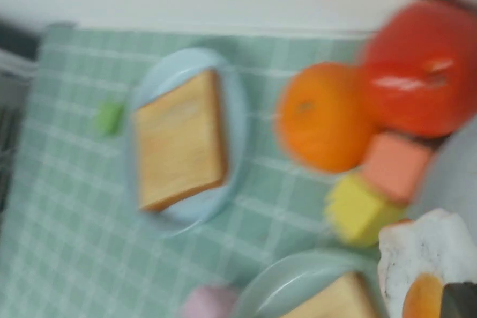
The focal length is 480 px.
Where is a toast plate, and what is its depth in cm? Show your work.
Position in the image: (192, 211)
Edges: (185, 49), (185, 229)
Span in pixels = 229 − 49 = 180 px
Actual span ≈ 18.8 cm
Depth = focal length × actual span / span in pixels = 480 × 18.8 / 180 = 50.1 cm
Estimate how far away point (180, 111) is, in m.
0.489
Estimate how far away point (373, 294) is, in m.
0.334
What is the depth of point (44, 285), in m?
0.658
